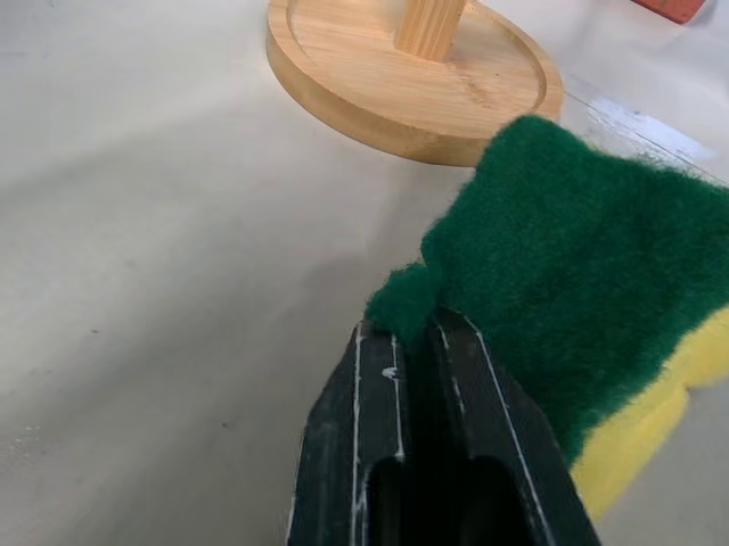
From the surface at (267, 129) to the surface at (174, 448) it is 113 millimetres.
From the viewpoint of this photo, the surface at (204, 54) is 180 millimetres away.
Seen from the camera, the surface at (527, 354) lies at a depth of 90 millimetres.
